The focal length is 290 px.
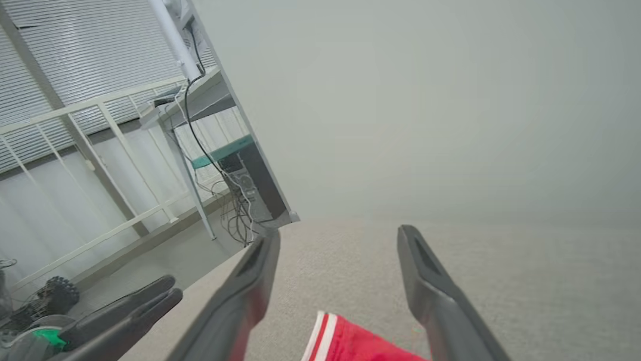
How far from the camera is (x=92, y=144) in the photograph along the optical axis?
232.1cm

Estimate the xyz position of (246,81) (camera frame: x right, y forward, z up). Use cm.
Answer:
(-22.6, 93.7, 30.1)

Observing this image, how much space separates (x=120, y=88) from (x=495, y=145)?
273.5 centimetres

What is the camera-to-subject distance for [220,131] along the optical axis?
230.7cm

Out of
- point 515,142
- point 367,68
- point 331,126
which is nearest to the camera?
point 515,142

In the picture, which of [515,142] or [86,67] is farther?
[86,67]

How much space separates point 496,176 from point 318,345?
52.4 centimetres

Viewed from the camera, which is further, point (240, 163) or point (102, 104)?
point (102, 104)

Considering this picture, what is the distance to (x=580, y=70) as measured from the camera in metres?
0.426

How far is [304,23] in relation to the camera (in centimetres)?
71.8

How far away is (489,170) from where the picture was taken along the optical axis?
22.50 inches

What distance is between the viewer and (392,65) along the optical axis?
0.624 m

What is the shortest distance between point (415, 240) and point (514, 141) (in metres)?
0.542

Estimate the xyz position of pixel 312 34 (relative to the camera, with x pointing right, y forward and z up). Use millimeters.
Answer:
(-20, 726, 343)

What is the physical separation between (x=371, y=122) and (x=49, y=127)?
2532 mm

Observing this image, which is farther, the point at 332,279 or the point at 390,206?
the point at 390,206

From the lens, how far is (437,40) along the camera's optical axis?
54.8 cm

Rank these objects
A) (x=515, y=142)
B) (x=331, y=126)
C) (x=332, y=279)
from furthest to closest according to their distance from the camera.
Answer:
(x=331, y=126) → (x=515, y=142) → (x=332, y=279)

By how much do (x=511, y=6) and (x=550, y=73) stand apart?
0.120 meters

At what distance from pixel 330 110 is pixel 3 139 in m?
2.441

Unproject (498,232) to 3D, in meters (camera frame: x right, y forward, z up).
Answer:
(0.203, 0.322, -0.059)

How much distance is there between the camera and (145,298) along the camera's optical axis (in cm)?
24.3

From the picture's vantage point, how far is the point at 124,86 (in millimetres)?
2425
